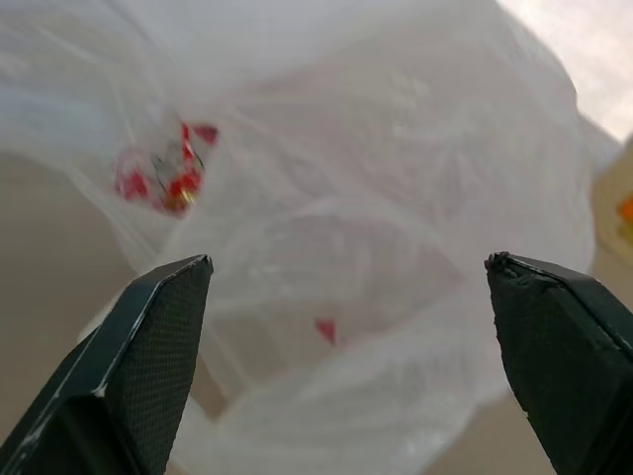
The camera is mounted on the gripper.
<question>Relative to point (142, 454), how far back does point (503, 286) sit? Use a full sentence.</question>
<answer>The front-to-back separation from point (142, 454) back to point (503, 286) is 2.9 centimeters.</answer>
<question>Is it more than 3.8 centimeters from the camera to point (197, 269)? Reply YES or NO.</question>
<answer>YES</answer>
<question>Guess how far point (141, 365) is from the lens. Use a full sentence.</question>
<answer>Point (141, 365) sits 6.4 centimeters from the camera.</answer>
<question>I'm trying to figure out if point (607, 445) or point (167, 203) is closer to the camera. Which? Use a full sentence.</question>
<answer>Of point (607, 445) and point (167, 203), the lower depth value goes to point (607, 445).</answer>
